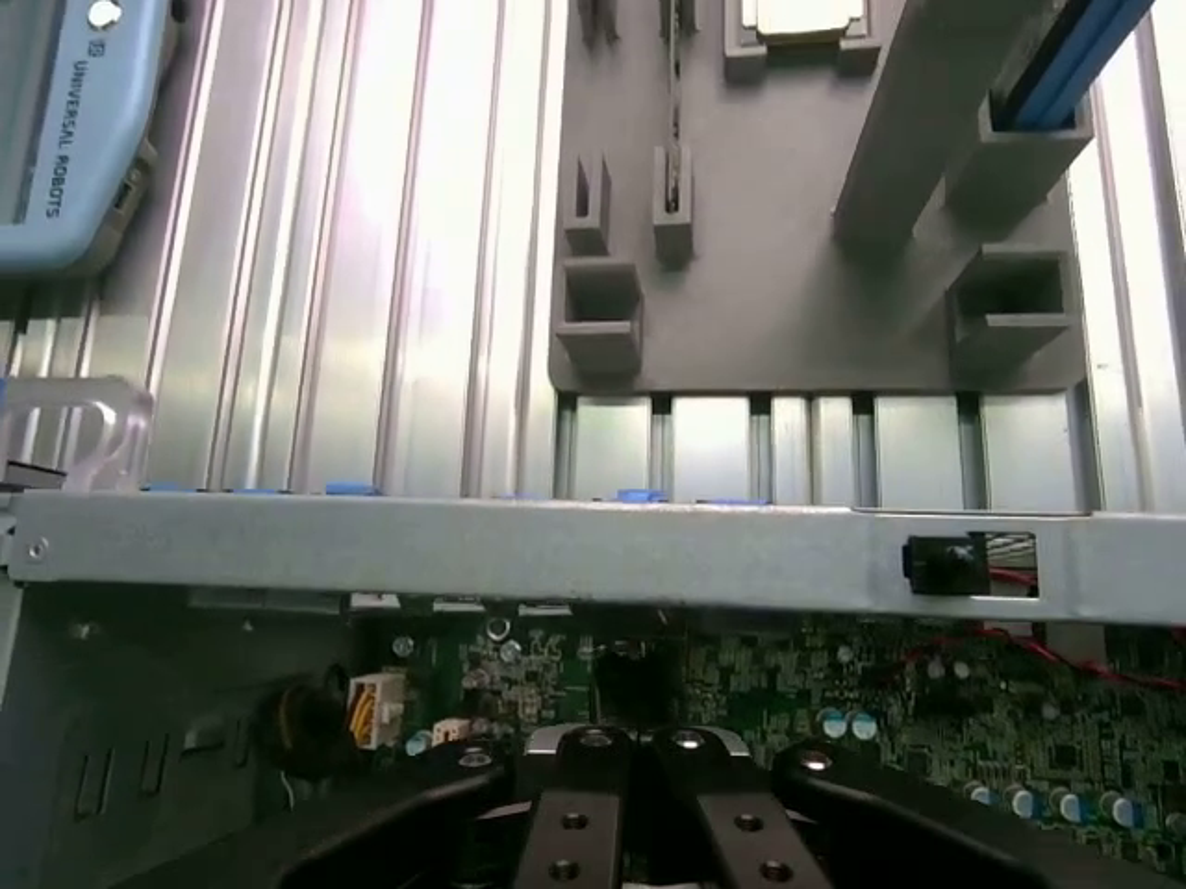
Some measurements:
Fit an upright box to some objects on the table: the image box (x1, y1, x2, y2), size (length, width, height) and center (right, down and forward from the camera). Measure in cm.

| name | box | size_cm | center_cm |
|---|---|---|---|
| gray plastic tool holder | [947, 244, 1079, 389] | [3.7, 3.2, 4.5] | [15.0, -4.5, 26.8] |

